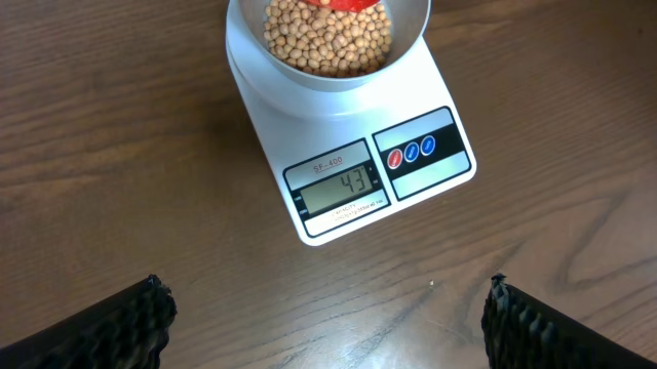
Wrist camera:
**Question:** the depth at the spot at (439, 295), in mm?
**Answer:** 264

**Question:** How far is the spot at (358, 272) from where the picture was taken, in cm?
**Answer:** 26.0

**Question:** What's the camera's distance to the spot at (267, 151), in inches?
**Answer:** 9.6

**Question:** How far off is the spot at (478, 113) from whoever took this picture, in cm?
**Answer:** 28.9

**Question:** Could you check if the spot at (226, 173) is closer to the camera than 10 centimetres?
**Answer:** no

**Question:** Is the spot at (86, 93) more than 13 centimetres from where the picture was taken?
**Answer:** yes

